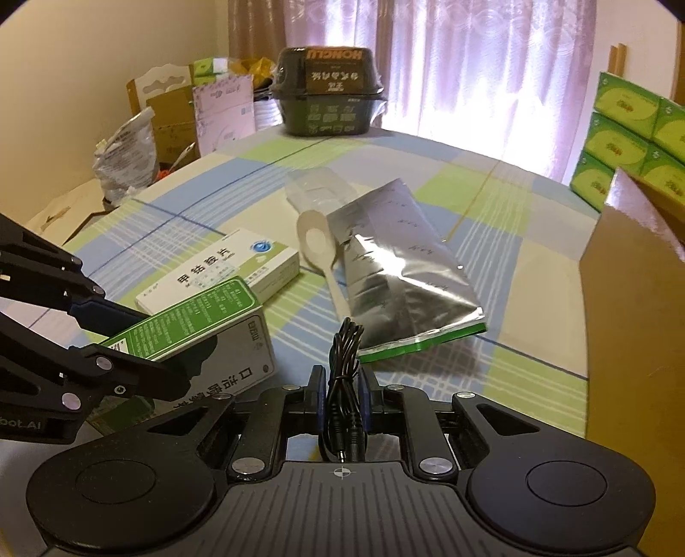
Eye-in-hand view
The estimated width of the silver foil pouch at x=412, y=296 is 0.074 m.
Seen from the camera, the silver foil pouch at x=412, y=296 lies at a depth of 0.191 m.
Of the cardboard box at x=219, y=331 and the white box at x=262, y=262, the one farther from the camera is the white box.
